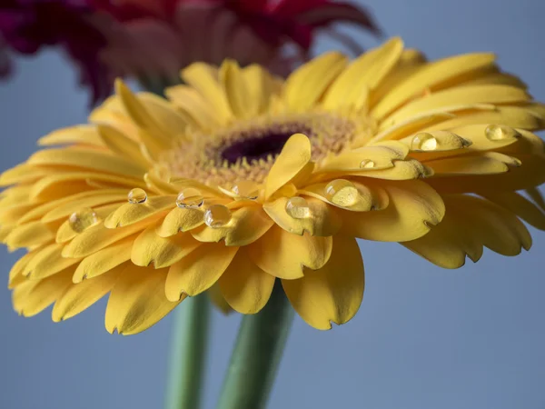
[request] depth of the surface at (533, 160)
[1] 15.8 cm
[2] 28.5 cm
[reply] 1
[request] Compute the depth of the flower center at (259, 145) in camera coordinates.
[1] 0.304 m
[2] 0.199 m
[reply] 2
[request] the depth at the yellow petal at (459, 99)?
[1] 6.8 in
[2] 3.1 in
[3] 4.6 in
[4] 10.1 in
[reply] 1
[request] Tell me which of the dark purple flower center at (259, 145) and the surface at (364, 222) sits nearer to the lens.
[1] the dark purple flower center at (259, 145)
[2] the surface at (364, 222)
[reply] 2
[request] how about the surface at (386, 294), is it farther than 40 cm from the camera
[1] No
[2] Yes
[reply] 1
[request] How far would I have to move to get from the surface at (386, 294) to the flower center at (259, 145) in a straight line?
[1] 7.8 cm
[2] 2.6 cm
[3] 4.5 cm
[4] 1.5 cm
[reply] 3
